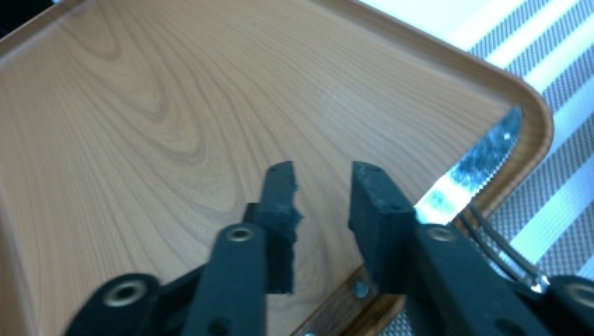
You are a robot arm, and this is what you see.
### What depth does the camera see the serrated knife near (468, 174) at? Answer in a sentence.
The depth is 136 mm.

### What depth does the camera see the wooden tray near (139, 119) at? Answer in a sentence.
The depth is 204 mm.

### What depth does the camera see the point at (346, 73) at? Answer in a sentence.
The depth is 184 mm.

### What depth does the camera see the point at (510, 116) at? Answer in a sentence.
The depth is 144 mm.

### What depth does the camera see the point at (311, 322) at? Answer in a sentence.
The depth is 117 mm.

### What depth does the camera see the point at (484, 136) at? Answer in a sentence.
The depth is 144 mm.

### please estimate depth for the point at (76, 34)
Tell me briefly.
Roughly 273 mm.

### Distance of the point at (174, 133) from the lens? Tell me briefly.
Roughly 190 mm.

